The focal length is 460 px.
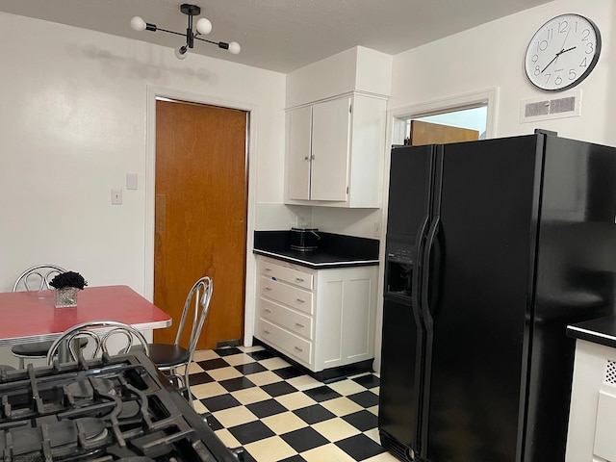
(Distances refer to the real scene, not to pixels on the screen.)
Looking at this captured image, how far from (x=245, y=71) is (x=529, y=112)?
2.30 m

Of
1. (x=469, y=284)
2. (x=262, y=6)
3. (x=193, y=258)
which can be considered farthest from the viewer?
(x=193, y=258)

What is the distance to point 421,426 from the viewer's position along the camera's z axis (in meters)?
2.24

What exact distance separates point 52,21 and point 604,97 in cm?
330

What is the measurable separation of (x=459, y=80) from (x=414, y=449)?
7.17 ft

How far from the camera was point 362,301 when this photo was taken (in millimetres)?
3504

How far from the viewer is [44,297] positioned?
2.51 metres

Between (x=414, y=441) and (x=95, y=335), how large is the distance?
1.58 meters

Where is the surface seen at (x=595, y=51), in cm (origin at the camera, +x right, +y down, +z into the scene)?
(140, -88, 225)

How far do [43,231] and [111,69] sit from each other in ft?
4.02

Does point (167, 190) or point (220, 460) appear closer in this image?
point (220, 460)

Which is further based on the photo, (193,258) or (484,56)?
(193,258)

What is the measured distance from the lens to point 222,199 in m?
3.91

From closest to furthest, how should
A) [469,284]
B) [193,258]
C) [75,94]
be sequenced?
[469,284], [75,94], [193,258]

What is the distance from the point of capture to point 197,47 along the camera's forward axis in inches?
136

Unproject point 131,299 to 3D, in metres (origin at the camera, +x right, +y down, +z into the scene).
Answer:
(-0.97, 0.38, 2.54)

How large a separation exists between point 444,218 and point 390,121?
5.10 ft

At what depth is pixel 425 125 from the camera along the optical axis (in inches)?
144

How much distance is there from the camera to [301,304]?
3.44 meters

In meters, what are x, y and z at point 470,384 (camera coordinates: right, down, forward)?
(0.71, 0.67, 2.01)

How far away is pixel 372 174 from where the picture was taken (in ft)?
11.5

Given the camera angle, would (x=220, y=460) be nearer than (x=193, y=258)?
Yes

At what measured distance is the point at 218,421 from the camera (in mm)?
2703
